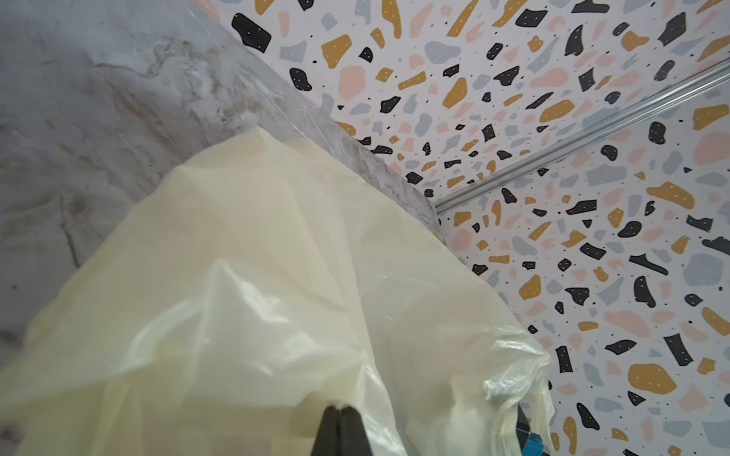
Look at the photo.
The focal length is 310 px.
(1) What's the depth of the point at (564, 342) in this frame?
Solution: 73 cm
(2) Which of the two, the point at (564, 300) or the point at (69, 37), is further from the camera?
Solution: The point at (564, 300)
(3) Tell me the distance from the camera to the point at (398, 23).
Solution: 48 cm
